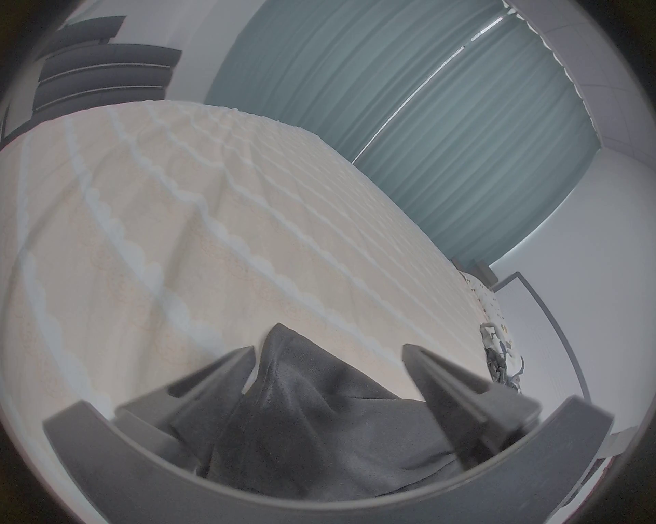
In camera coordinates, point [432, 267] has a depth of 23.8 in.
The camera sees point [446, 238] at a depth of 57.5 in.
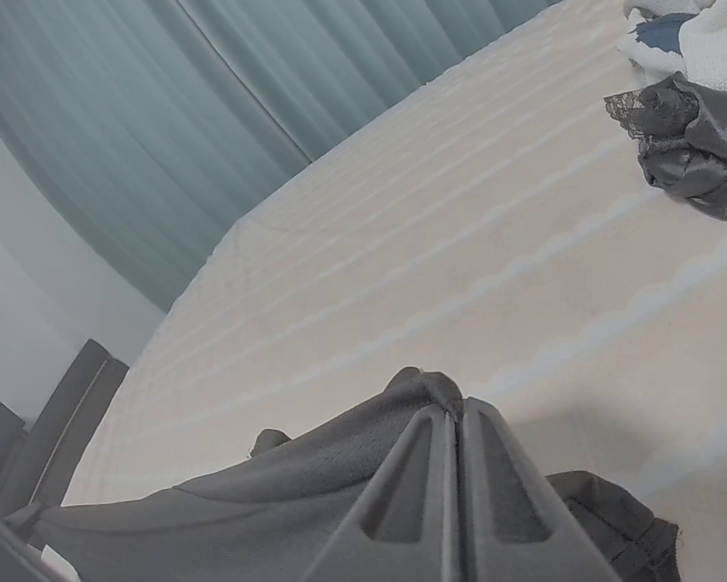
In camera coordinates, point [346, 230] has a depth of 20.2 in.
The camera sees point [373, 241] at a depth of 16.7 in.
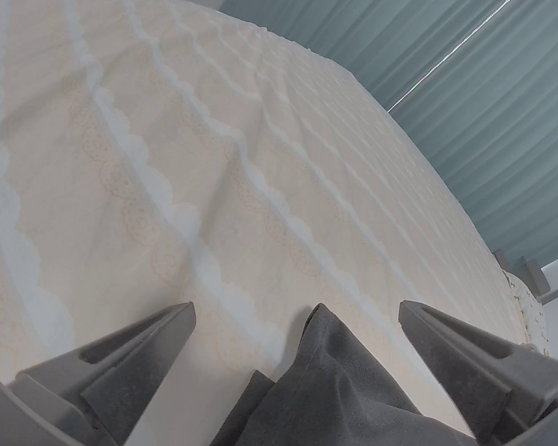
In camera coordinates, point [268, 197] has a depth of 6.6 in.
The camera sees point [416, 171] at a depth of 22.3 in.
